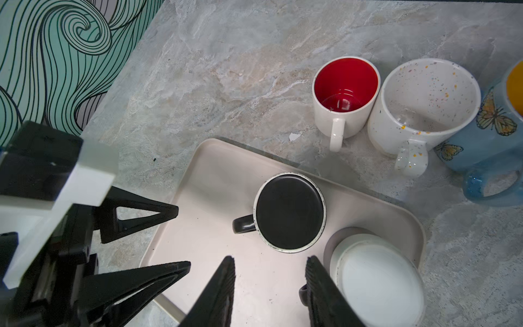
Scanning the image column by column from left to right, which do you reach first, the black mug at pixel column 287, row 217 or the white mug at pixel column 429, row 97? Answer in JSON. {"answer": "the black mug"}
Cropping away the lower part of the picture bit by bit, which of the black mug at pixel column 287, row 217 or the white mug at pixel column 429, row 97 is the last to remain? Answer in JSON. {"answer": "the white mug"}
